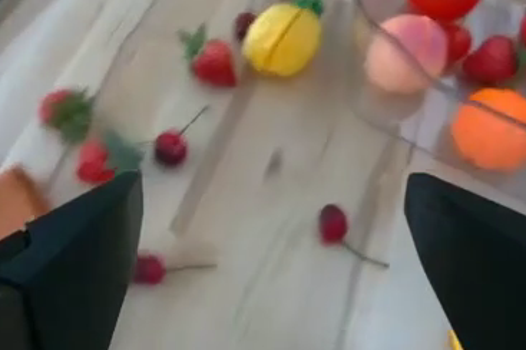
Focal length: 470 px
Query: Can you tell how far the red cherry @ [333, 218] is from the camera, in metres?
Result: I'd estimate 0.281 m.
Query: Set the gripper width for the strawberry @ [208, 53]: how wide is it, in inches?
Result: Roughly 1.2 in.
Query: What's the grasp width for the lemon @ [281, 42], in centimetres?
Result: Probably around 5.3 cm.
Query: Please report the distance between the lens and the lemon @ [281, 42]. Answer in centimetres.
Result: Close to 32.1 cm.
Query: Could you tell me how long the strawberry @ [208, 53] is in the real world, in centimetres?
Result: My estimate is 4.7 cm.
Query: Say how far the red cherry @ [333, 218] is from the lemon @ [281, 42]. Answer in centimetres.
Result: ~12.2 cm
